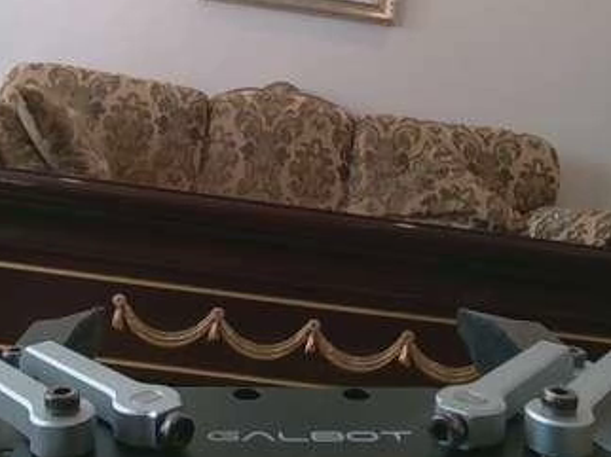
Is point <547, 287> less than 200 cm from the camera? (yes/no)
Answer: Yes.
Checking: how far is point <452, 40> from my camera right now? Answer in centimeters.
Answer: About 303.5 cm.
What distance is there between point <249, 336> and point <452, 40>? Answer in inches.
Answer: About 96.3 in.
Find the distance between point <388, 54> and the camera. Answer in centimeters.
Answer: About 300.4 cm.
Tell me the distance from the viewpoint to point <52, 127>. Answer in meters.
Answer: About 2.072 m.
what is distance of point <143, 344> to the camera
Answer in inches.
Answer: About 33.2 in.
